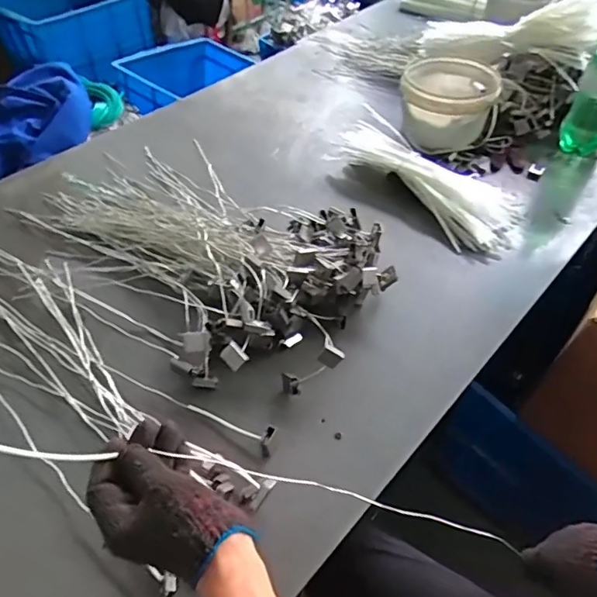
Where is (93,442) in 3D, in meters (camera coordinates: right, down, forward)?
(-0.269, 0.189, 0.674)

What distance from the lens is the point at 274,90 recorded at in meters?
1.509

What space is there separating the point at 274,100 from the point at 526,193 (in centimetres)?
77.5

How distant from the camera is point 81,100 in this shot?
151.9cm

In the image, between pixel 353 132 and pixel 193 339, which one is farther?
pixel 353 132

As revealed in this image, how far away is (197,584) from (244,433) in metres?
0.315

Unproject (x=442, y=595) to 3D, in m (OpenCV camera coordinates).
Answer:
(0.159, 0.328, 0.568)

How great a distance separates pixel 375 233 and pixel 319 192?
33.6 cm

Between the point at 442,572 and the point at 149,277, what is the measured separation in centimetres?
61.6

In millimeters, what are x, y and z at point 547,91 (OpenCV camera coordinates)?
(616, -513, 1271)

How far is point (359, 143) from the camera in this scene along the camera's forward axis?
1.122m

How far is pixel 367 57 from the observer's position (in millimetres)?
1616

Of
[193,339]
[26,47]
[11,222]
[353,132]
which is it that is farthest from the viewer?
[26,47]

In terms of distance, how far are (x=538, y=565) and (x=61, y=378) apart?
2.243 ft

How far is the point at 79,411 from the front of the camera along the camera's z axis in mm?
710

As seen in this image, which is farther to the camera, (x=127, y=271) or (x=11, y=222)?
(x=11, y=222)

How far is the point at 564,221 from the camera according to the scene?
1.036 m

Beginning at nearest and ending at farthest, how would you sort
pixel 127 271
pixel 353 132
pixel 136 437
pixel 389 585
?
pixel 136 437
pixel 389 585
pixel 127 271
pixel 353 132

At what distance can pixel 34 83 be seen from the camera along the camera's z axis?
4.912 ft

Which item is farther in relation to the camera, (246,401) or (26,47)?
(26,47)

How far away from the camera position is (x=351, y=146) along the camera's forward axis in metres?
1.121

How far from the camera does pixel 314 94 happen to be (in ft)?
4.975

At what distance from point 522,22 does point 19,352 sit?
140.9 centimetres
